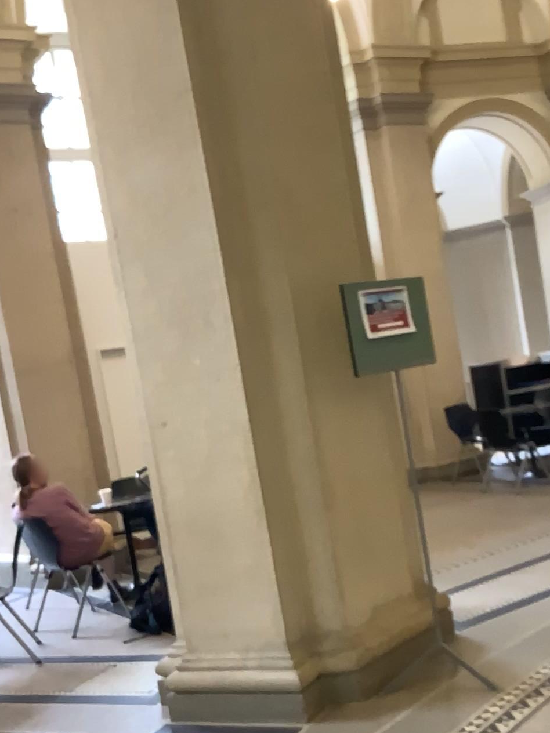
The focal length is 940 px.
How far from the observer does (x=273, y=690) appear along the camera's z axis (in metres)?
3.98

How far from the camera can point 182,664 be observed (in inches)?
164

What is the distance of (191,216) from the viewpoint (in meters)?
4.09

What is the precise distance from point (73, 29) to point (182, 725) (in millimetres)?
3151

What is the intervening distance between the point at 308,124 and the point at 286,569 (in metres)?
2.03

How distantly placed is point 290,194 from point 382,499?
1.46 meters

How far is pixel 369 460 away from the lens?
4.35 meters

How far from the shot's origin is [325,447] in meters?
4.24

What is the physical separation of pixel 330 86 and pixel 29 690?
3437 millimetres

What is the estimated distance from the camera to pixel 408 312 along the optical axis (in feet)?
13.8

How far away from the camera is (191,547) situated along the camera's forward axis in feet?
13.7

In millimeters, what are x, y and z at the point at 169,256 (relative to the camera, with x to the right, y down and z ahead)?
(-457, -479, 4141)

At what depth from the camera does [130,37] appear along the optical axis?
413 centimetres

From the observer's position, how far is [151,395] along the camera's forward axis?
426cm

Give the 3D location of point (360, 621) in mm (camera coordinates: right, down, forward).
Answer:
(393, 1171, 4231)

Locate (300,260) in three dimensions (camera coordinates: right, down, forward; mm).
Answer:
(113, -475, 4225)
